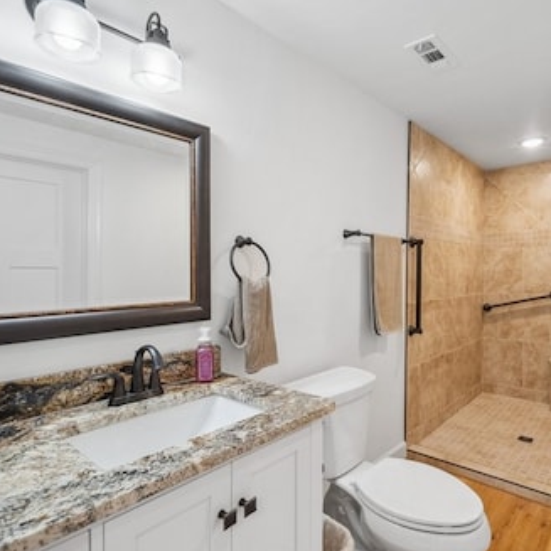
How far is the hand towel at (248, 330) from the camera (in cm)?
155.9
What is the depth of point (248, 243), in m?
1.60
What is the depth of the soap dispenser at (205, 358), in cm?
140.1
